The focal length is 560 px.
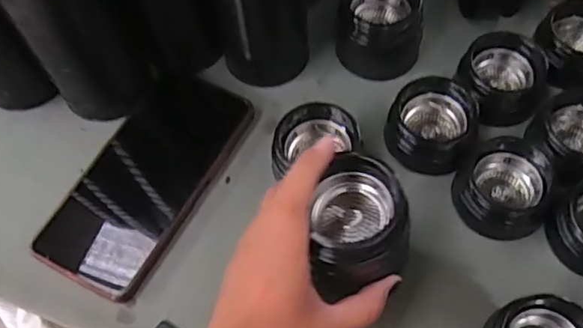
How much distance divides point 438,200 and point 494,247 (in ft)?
0.159

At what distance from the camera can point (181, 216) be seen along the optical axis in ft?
1.247

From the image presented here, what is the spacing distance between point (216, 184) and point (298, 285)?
13.4 cm

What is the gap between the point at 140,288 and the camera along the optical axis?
1.182ft

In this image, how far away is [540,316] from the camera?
30.9cm

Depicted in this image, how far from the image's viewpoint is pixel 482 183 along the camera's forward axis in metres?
0.379

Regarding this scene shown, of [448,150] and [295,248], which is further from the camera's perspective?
[448,150]

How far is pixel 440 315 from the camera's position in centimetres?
33.6

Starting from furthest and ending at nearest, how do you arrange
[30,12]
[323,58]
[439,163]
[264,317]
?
[323,58] → [439,163] → [30,12] → [264,317]

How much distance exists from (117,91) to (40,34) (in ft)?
0.209

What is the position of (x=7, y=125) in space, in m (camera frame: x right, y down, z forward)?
(-0.208, -0.027, 0.436)

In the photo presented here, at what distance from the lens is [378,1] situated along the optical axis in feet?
1.375

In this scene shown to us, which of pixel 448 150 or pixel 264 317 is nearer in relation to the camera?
pixel 264 317

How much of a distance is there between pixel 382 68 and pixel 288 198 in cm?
18.4

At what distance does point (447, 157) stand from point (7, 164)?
1.027 feet

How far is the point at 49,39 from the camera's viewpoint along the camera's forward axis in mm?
377

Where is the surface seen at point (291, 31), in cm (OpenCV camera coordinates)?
(0.1, -9.2, 40.5)

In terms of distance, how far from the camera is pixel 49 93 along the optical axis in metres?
0.428

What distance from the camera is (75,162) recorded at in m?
0.406

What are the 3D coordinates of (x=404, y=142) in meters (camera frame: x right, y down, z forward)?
(0.081, -0.014, 0.394)

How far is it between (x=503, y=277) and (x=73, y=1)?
32.4 centimetres

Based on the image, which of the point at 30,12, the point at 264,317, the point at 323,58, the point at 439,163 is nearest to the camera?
the point at 264,317

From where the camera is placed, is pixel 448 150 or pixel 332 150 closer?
pixel 332 150
